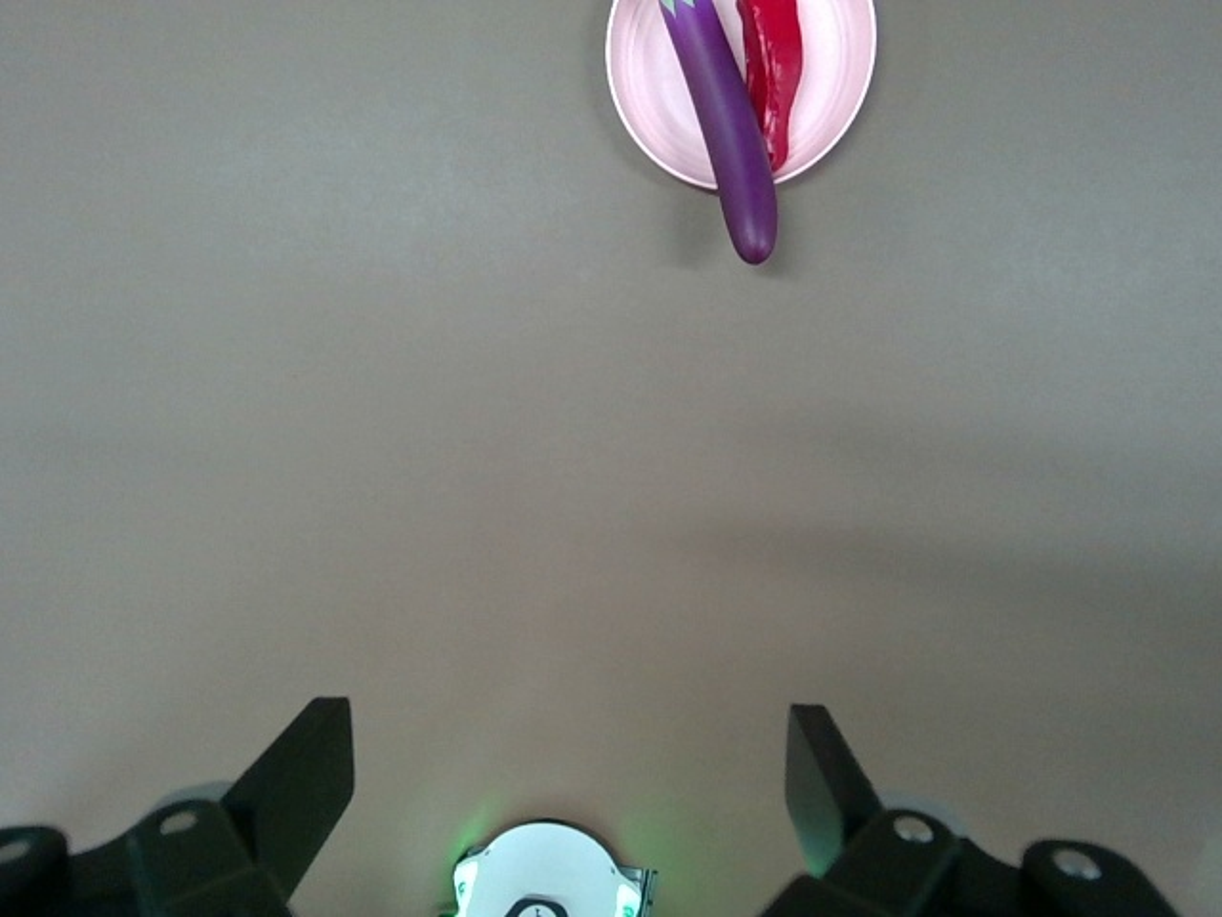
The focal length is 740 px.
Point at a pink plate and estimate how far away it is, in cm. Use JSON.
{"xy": [652, 96], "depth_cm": 57.1}
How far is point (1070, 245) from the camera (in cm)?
58.6
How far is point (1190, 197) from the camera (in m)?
0.57
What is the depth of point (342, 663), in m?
0.70
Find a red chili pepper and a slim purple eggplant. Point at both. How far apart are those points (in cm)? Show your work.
Red chili pepper: at (774, 81), depth ≈ 53.5 cm
Slim purple eggplant: at (707, 58), depth ≈ 52.3 cm
Difference across the image ≈ 5.1 cm
Depth difference = 53.5 − 52.3 = 1.2 cm
Straight-line distance = √(difference across the image² + depth difference²) = √(5.1² + 1.2²) = 5.2 cm
